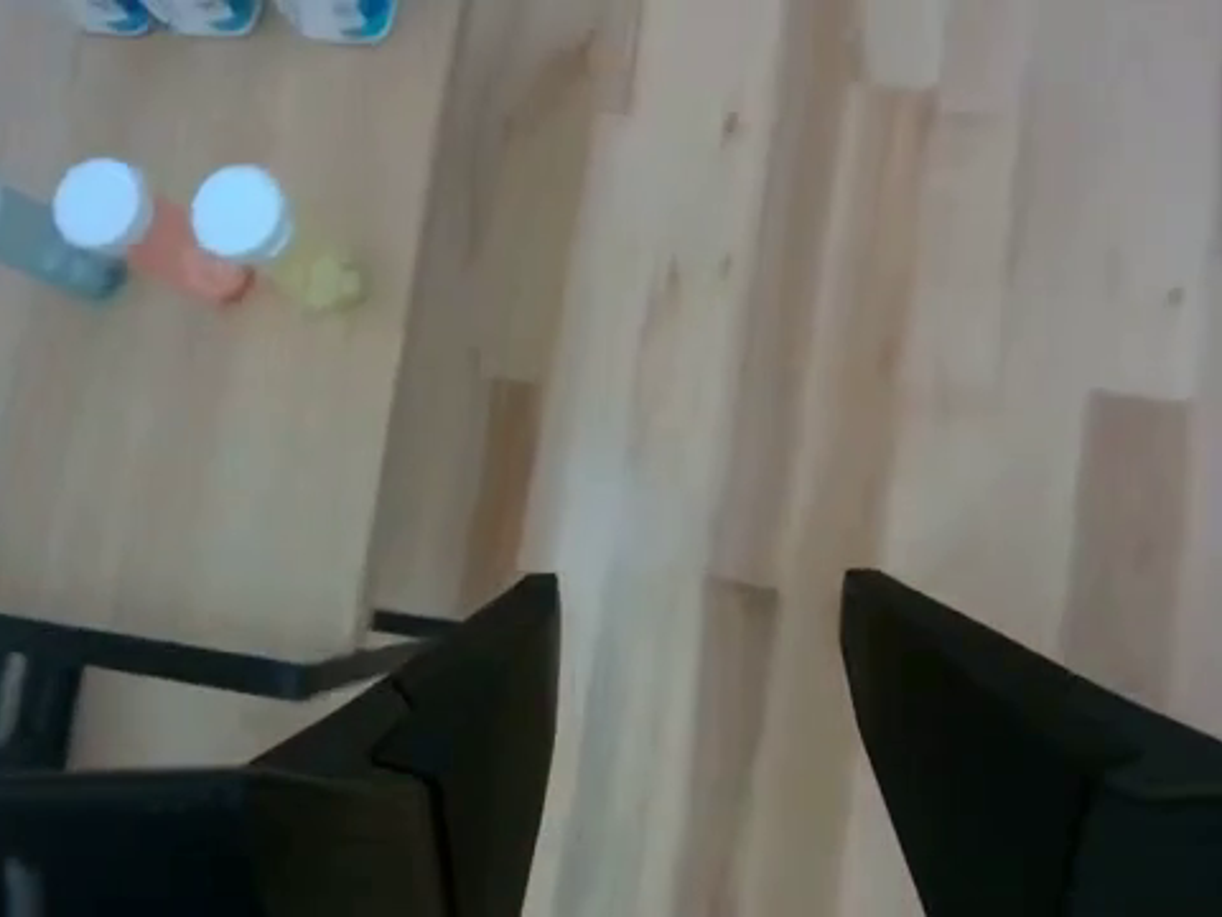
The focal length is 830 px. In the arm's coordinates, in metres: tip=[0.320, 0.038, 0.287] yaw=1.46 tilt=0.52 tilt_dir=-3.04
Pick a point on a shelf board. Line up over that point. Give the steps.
Shelf board: at (159, 436)
Where the gripper would land: (720, 604)
Offset right in the image ≈ -0.193 m
Offset up in the image ≈ 0.058 m
Image right, in the arm's axes = (cos(yaw), sin(yaw)) = (cos(1.46), sin(1.46)) = (0.111, 0.994)
Image up, in the arm's axes = (-sin(yaw), cos(yaw)) = (-0.994, 0.111)
Move = offset right × image right + offset up × image up = -0.193 × (0.111, 0.994) + 0.058 × (-0.994, 0.111) = (-0.079, -0.185) m
Target = tip + move = (0.320, 0.038) + (-0.079, -0.185) = (0.241, -0.147) m
Distance to move = √((-0.079)² + (-0.185)²) = 0.201 m
Lined up to begin with (within 0.02 m)? 0.201 ≥ 0.02, so no
